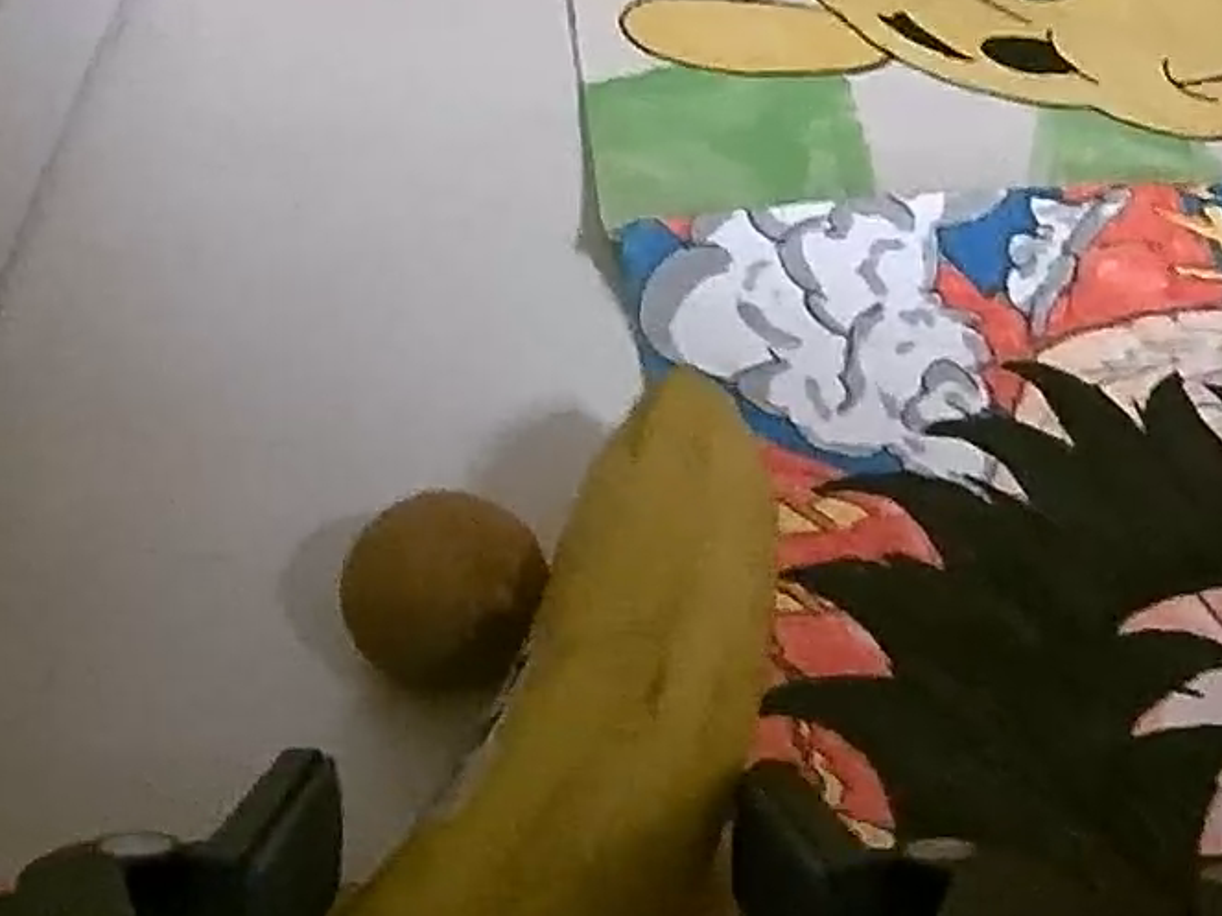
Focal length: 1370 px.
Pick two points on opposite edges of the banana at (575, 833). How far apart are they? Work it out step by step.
True size ≈ 2.9 cm
Edges: (470, 764), (690, 909)
Size in the image = sqrt((690 - 470)^2 + (909 - 764)^2) = 263 px
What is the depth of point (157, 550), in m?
0.210
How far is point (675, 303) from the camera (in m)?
0.248
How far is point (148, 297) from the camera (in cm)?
25.1
